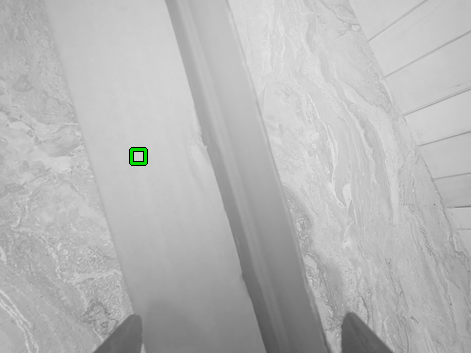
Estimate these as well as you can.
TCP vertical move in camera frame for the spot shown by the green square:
Up
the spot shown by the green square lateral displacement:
Left: 4.0 cm
